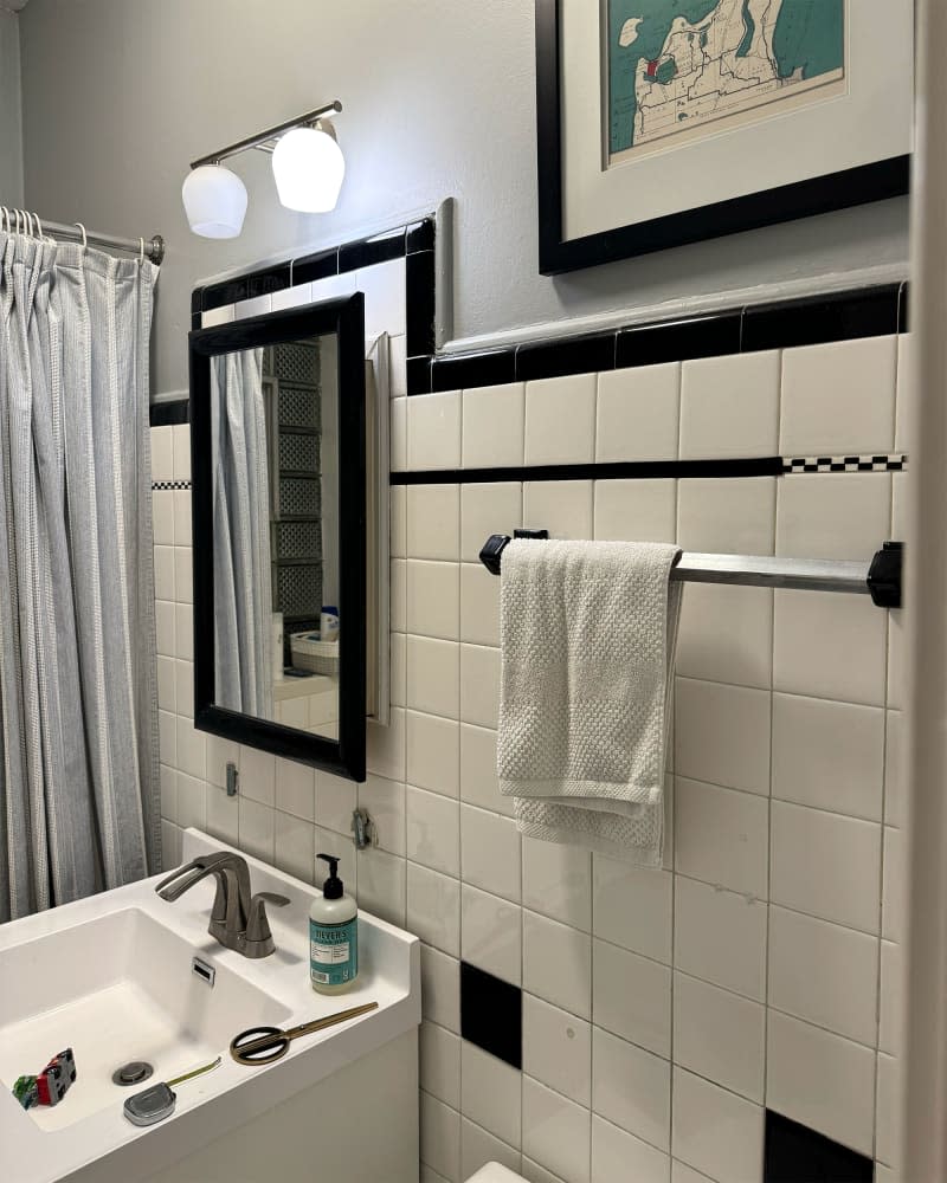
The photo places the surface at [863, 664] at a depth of 1.3 metres.
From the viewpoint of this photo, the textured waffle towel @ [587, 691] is 1.4 metres away.
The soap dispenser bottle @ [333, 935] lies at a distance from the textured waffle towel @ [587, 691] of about 0.6 metres.
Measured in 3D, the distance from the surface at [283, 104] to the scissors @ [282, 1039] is 1.4 metres.
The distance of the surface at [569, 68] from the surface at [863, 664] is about 0.8 metres.
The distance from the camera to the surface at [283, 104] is 1.9 metres.
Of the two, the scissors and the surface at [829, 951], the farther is the scissors.
